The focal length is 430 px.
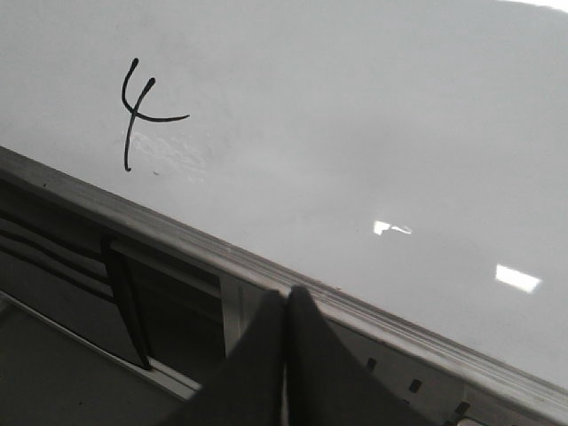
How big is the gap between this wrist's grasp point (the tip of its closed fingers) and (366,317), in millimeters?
168

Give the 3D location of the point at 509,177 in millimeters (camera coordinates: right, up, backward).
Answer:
(126, 15, -249)

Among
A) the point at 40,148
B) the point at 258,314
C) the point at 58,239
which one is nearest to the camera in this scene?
the point at 258,314

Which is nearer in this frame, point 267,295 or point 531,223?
point 267,295

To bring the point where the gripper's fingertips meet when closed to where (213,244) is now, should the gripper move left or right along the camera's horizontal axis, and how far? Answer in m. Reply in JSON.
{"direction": "left", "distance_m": 0.053}

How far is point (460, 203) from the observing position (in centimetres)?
25.7

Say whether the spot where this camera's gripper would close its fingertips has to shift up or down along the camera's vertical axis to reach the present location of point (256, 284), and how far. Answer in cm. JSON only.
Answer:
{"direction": "down", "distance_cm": 2.3}

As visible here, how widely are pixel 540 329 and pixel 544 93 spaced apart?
0.13m

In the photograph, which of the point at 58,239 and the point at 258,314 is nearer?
the point at 258,314

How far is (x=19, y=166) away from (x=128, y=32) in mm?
142

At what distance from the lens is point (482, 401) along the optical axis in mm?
268

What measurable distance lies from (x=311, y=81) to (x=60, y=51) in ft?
0.69

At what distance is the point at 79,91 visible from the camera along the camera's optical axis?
343 mm

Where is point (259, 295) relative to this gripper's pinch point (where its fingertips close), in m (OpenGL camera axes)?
(-0.021, -0.035, -0.195)

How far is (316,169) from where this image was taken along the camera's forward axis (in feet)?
0.94

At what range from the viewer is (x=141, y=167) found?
327mm

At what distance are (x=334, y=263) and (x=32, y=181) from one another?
250 mm

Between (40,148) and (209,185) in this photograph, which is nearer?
(209,185)

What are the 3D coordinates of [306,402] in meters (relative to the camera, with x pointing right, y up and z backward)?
(0.003, -0.031, -0.069)

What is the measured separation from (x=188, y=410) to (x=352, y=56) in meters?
0.25

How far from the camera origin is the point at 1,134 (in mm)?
367

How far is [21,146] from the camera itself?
361 millimetres

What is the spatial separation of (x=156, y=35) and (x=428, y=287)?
258mm

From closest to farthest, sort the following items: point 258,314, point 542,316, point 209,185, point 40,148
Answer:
point 258,314 < point 542,316 < point 209,185 < point 40,148

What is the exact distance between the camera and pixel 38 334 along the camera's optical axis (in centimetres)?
114.3

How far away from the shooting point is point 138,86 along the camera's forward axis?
0.33 m

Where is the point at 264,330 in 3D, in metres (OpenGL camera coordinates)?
(-0.005, -0.026, -0.090)
